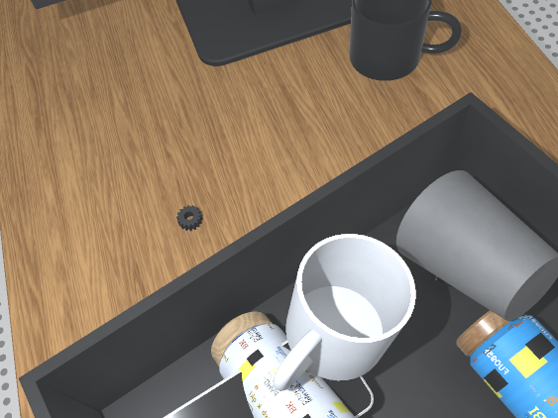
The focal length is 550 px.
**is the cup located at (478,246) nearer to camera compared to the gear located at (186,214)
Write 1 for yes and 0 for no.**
1

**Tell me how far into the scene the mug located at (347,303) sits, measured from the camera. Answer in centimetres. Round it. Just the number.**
43

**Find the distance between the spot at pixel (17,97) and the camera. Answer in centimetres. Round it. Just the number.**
65

